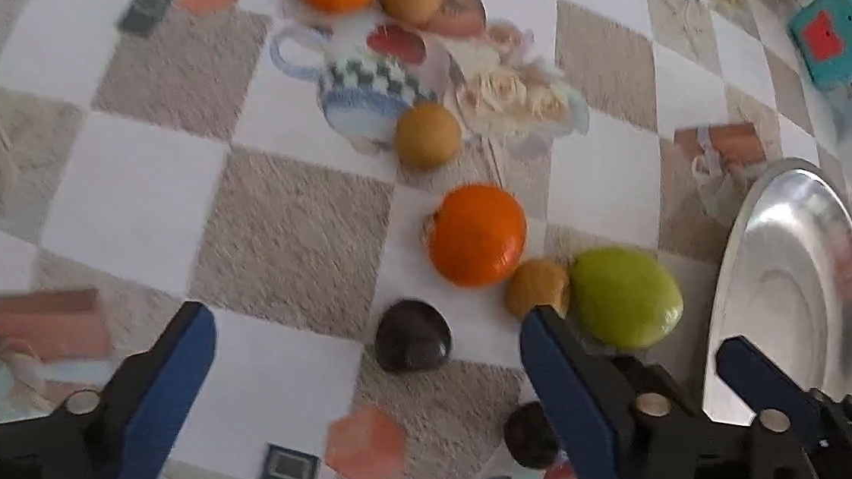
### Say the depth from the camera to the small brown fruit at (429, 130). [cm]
16.7 cm

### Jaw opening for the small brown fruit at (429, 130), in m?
0.025 m

